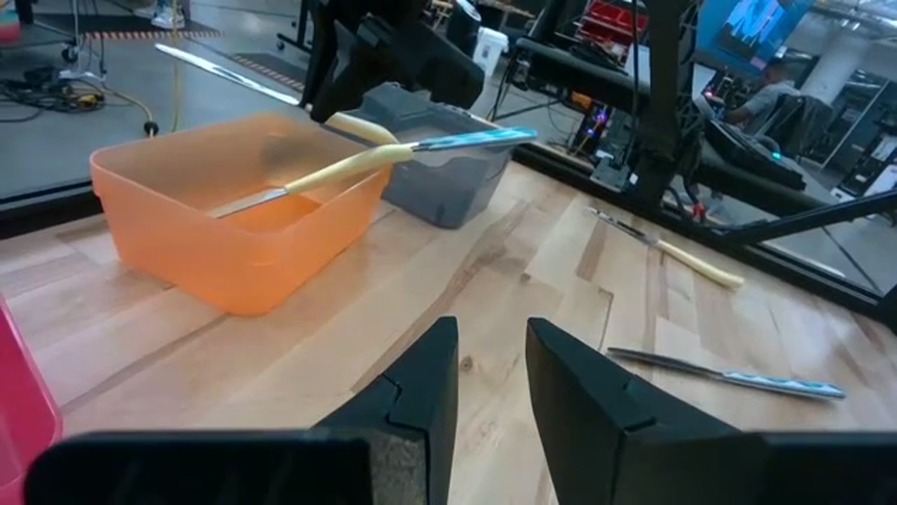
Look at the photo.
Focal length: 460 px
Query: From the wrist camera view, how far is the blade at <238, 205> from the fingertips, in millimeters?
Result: It measures 305 millimeters.
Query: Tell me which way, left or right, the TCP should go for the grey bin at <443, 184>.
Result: Left!
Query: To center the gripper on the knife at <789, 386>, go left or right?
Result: The knife at <789, 386>? right.
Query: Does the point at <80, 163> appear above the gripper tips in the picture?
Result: Yes.
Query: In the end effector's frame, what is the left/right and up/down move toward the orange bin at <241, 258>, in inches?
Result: It's 5.0 inches left and 1.2 inches down.
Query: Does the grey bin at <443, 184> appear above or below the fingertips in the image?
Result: In the image, the grey bin at <443, 184> is above the fingertips.
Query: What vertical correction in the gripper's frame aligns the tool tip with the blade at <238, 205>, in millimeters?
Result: Move the gripper 27 millimeters down.
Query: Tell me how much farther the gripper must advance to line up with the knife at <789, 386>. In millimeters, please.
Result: Roughly 237 millimeters ahead of the tips.
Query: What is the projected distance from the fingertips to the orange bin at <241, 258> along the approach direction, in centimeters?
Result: Around 13.9 centimeters forward.
